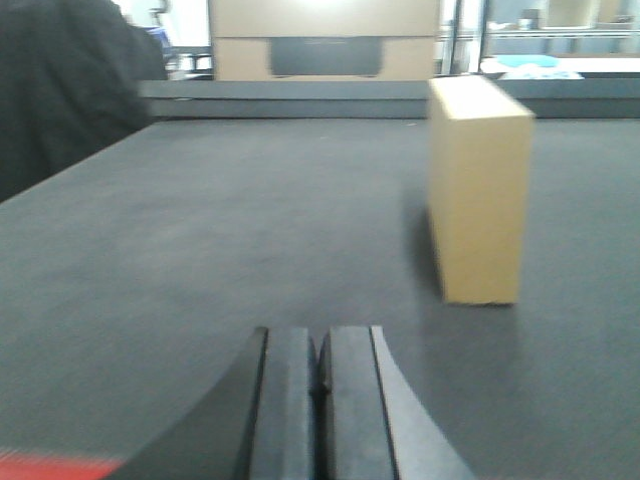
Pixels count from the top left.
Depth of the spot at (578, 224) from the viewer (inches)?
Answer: 21.4
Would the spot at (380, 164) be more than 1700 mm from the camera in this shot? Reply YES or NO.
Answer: NO
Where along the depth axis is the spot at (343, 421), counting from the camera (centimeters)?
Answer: 8.6
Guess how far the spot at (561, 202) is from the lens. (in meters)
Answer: 0.601
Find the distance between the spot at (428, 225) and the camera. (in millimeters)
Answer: 540
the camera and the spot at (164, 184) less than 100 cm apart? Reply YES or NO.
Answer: YES
